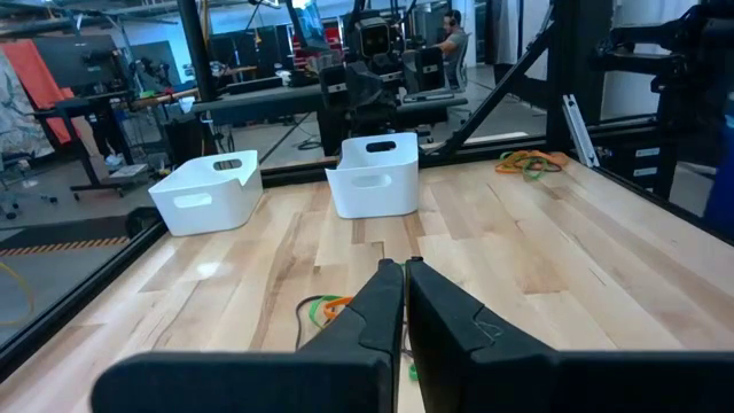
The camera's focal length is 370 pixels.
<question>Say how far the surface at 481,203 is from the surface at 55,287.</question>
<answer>104.0 inches</answer>
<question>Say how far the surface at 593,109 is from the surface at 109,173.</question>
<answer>159.0 inches</answer>
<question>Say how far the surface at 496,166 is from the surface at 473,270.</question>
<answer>13.6 inches</answer>
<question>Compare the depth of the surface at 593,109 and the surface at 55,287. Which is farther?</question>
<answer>the surface at 55,287</answer>
